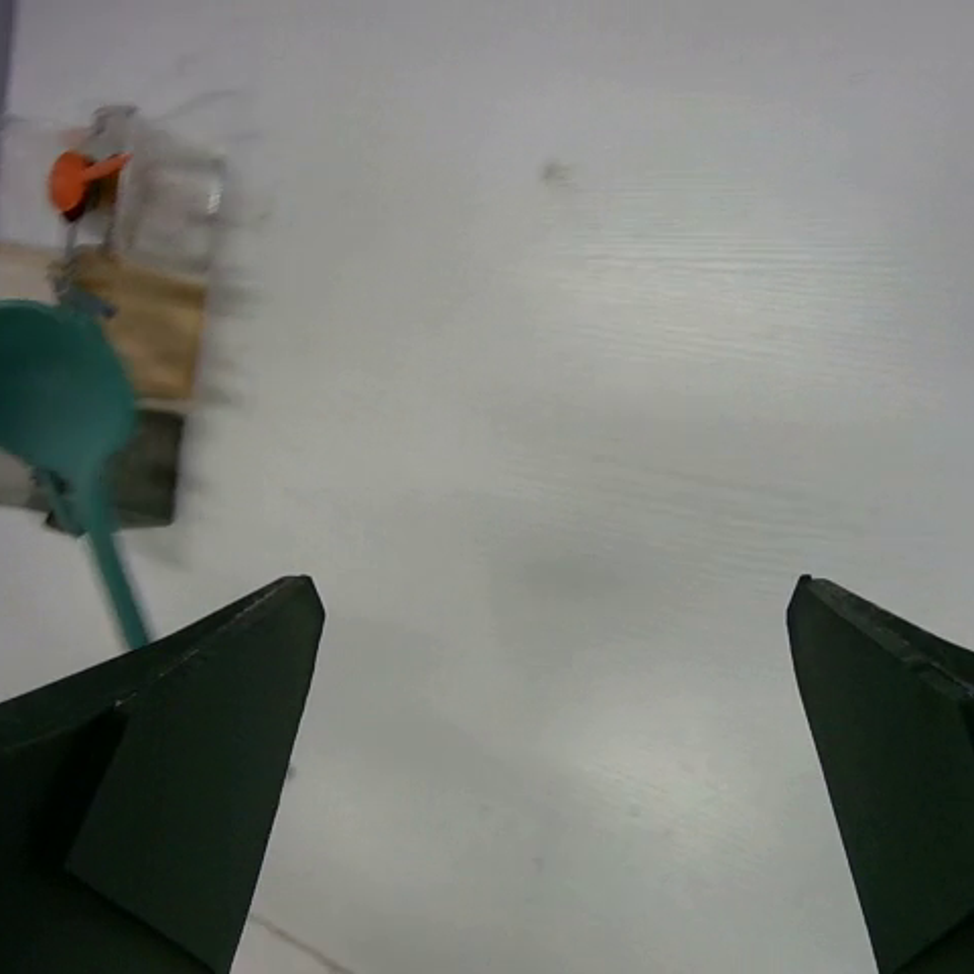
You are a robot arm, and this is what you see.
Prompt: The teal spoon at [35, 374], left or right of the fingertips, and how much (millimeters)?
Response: left: 125 millimeters

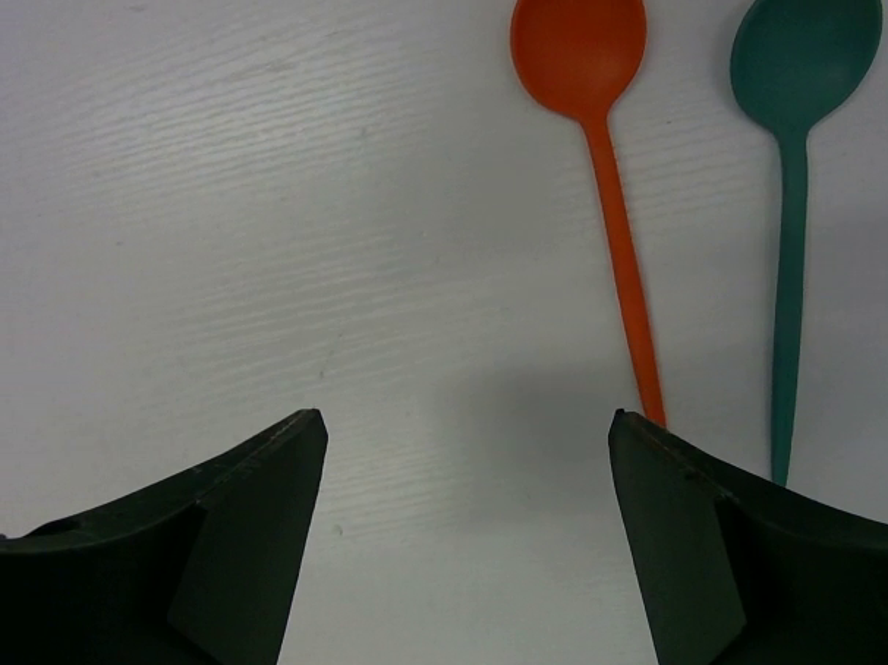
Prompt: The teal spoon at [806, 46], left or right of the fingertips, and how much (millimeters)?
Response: right: 98 millimeters

